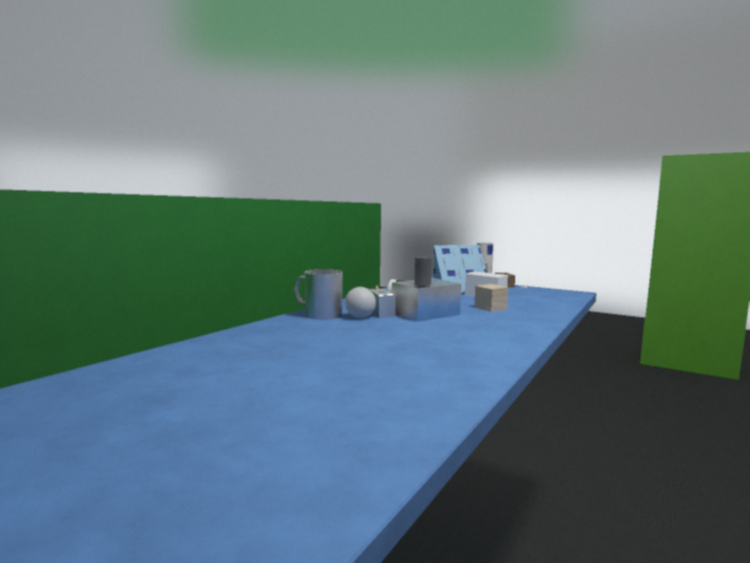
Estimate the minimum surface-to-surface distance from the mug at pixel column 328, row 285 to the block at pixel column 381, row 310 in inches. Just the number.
3
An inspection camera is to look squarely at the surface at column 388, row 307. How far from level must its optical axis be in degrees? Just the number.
0
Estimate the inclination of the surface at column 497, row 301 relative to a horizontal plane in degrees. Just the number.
90
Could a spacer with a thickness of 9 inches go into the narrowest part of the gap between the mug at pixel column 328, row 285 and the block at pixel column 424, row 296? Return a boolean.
false
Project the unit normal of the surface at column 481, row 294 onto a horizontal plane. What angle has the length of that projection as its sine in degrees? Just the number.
90
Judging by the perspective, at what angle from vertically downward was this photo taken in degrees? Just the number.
81
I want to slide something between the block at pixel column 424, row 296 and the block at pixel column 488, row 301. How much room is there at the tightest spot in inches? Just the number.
3
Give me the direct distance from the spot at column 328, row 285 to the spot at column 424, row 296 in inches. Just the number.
8
